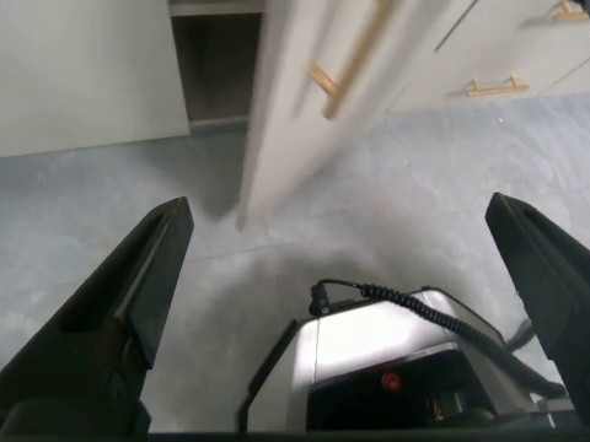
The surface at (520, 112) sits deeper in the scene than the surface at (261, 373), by 403 millimetres.
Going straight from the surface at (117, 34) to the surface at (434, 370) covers 640 millimetres.
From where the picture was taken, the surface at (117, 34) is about 511 millimetres away.
